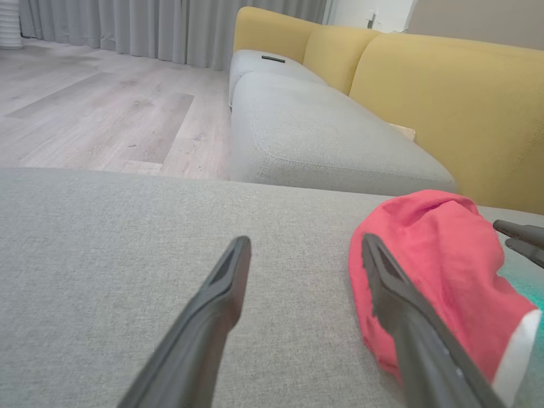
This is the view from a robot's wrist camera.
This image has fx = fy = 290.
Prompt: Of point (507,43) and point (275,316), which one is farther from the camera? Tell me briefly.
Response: Point (507,43), I'd say.

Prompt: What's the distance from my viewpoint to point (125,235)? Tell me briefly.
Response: It's about 267 mm away.

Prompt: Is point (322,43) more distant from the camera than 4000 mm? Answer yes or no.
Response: No

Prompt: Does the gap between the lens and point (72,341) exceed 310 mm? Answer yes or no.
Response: No

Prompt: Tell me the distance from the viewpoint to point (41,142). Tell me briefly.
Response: Maybe 1200 mm.

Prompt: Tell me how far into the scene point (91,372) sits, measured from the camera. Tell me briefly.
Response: Close to 163 mm.

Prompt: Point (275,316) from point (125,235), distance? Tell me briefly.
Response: I'd say 155 mm.

